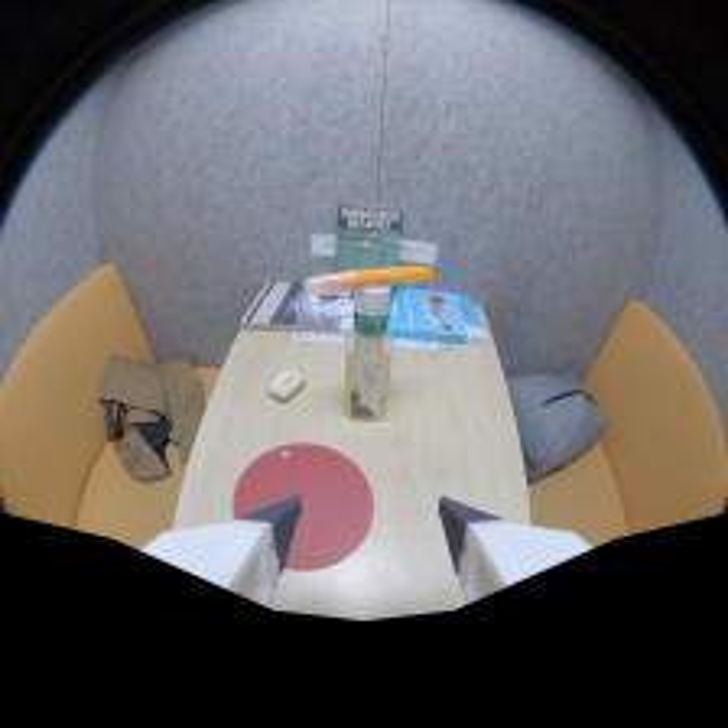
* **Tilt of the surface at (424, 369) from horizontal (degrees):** 0
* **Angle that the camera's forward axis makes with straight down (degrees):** 48
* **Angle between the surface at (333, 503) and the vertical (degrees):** 89
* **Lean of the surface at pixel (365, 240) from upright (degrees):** 17
